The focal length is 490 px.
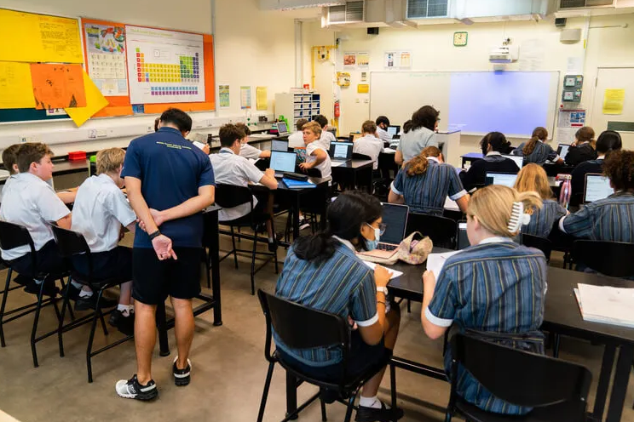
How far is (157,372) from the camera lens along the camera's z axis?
275 centimetres

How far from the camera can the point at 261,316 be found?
3.45m

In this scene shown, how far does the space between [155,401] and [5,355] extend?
1.13 metres

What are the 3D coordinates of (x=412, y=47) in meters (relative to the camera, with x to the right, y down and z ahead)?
(1.78, -3.05, 9.03)

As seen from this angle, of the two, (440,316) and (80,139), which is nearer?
(440,316)

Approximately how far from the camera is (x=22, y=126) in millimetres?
5064

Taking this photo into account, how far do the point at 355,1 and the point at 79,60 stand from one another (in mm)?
4248

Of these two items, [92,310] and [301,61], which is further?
[301,61]

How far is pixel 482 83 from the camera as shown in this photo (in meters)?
8.60

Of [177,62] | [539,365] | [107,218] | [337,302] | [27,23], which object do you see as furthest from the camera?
[177,62]

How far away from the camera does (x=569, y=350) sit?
3013 millimetres

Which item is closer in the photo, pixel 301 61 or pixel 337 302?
pixel 337 302

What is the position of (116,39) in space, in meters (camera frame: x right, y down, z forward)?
(-2.45, -2.10, 5.94)

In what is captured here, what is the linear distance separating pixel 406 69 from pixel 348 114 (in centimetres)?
145

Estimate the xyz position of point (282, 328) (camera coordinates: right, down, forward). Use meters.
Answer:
(-0.13, 0.44, 1.81)

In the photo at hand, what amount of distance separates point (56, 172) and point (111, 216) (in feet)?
8.13

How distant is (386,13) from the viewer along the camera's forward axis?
7451 millimetres

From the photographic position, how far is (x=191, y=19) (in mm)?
7042

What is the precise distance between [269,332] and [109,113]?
4.91m

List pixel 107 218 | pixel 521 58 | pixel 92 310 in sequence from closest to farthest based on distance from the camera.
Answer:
pixel 107 218 → pixel 92 310 → pixel 521 58

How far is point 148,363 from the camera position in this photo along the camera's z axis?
2.49 meters

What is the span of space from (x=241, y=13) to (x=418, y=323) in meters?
6.41

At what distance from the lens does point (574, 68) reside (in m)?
7.86
